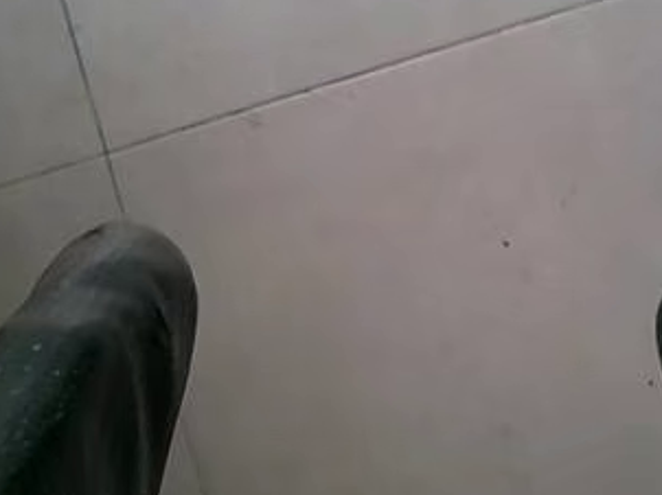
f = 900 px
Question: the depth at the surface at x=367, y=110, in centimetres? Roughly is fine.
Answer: about 63 cm

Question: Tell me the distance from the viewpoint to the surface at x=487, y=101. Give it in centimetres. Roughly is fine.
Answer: about 60 cm

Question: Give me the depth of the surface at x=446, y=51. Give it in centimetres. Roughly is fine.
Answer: about 61 cm

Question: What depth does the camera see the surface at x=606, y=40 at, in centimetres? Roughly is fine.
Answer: about 58 cm

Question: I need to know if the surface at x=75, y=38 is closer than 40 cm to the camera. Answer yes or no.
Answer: no

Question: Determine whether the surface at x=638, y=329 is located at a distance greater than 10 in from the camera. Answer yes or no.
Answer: yes

